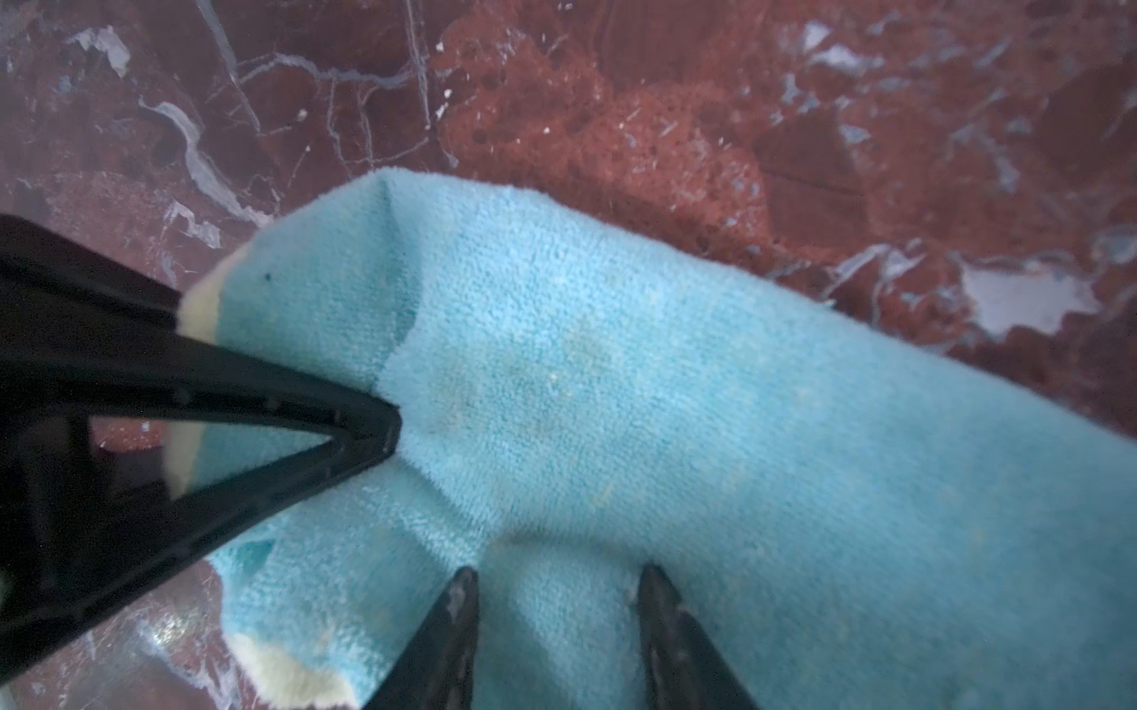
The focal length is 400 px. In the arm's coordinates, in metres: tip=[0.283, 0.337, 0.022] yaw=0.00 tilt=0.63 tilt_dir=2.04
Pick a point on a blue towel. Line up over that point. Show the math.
Blue towel: pixel (566, 390)
Where the gripper would land: (550, 585)
Error right in the image ≈ 0.005 m
Error up in the image ≈ 0.043 m
Image right, in the arm's axes = (cos(yaw), sin(yaw)) = (cos(0.00), sin(0.00)) = (1.000, 0.000)
Image up, in the arm's axes = (-sin(yaw), cos(yaw)) = (0.000, 1.000)
Move = error right * image right + error up * image up = 0.005 * (1.000, 0.000) + 0.043 * (0.000, 1.000) = (0.005, 0.043) m
Target = tip + move = (0.283, 0.337) + (0.005, 0.043) = (0.288, 0.380) m
Length of the move = sqrt(0.005^2 + 0.043^2) = 0.043 m
Lined up to begin with (within 0.02 m)? 0.043 >= 0.02, so no
